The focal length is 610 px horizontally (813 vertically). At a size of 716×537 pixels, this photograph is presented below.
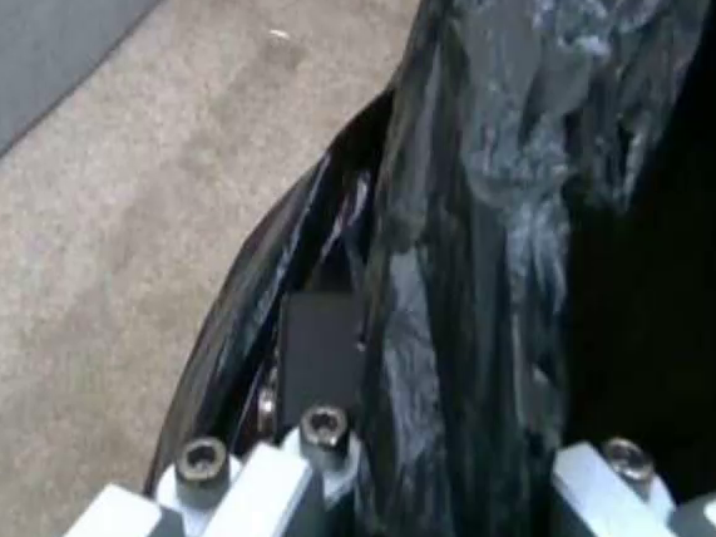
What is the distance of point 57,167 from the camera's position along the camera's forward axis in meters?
0.525

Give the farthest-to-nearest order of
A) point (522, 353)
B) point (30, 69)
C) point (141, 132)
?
point (141, 132) > point (30, 69) > point (522, 353)

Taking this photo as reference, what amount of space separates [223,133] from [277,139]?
54 millimetres

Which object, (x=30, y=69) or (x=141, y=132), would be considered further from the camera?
(x=141, y=132)

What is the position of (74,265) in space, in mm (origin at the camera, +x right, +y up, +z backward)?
(-228, 2, -473)

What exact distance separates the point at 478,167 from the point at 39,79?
54.8 centimetres

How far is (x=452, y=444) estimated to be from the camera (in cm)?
9.2

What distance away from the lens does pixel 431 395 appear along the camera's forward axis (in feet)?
0.308

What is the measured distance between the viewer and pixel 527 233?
89 mm

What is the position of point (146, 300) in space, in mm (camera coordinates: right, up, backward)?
(-168, -19, -471)

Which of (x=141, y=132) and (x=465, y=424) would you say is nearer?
(x=465, y=424)

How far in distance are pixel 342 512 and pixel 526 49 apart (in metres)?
0.063

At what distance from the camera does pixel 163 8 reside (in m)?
0.698

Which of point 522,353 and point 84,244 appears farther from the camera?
point 84,244

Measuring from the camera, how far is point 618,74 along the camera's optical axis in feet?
0.318

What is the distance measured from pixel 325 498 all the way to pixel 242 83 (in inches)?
23.33

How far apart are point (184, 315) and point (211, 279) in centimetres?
3.7

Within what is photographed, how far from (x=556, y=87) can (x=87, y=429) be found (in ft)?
1.279

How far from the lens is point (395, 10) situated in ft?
2.650

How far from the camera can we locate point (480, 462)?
89 millimetres

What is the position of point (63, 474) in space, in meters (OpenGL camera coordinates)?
(-0.192, -0.101, -0.381)

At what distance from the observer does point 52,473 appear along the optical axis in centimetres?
38.0

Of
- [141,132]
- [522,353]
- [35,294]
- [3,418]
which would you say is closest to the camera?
[522,353]
